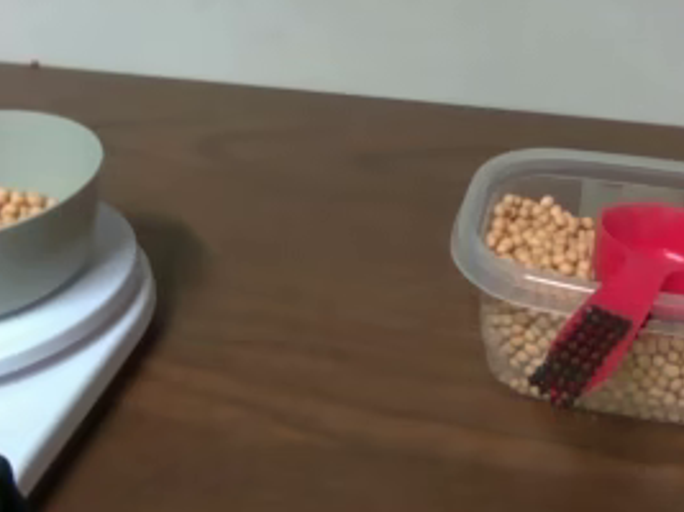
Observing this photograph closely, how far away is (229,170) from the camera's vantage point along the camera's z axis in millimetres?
532

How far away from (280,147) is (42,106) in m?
0.19

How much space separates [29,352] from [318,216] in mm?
193

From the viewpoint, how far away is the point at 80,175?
1.232 ft

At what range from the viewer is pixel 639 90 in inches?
22.50

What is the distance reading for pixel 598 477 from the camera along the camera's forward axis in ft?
1.04

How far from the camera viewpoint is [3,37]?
2.240ft

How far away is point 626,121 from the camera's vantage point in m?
0.59

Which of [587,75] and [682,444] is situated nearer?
[682,444]

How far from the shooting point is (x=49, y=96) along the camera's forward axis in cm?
63.9

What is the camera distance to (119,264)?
0.38m

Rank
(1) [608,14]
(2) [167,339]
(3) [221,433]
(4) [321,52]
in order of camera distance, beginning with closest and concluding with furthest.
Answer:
(3) [221,433]
(2) [167,339]
(1) [608,14]
(4) [321,52]

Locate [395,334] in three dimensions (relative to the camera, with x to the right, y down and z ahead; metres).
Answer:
(0.026, 0.036, 0.392)

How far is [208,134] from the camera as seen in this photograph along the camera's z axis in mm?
576

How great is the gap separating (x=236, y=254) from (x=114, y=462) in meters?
0.15

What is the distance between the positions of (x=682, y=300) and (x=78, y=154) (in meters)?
0.26

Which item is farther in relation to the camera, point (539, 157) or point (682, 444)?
point (539, 157)

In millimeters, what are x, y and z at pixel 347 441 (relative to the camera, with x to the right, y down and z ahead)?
(3, 74, 336)

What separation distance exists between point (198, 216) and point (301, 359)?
0.14m

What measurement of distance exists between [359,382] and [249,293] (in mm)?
86

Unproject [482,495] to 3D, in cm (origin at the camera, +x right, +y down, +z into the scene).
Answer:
(5.4, 8.9, 31.1)

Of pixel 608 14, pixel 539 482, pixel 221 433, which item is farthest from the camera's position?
pixel 608 14

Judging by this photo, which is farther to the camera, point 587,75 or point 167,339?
point 587,75
